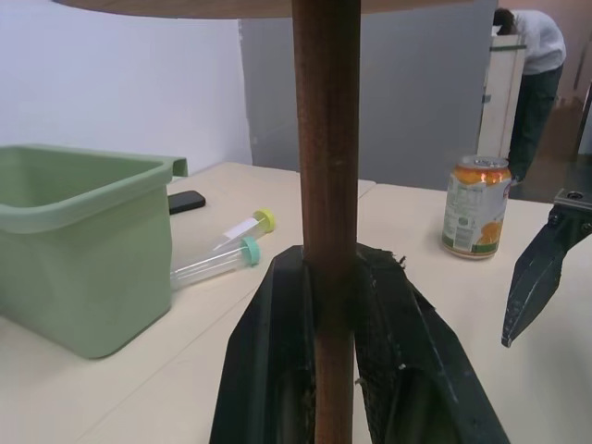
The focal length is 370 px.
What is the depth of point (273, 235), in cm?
48.5
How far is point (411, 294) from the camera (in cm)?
7.1
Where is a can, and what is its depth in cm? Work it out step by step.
Position in the image: (479, 182)
Edges: (465, 256), (485, 157)
Apparent size = √((485 - 465)² + (256 - 157)²) = 101 px
Real size ≈ 10.7 cm
Depth = focal length × real size / apparent size = 370 × 10.7 / 101 = 39.2 cm
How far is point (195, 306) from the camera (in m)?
0.358
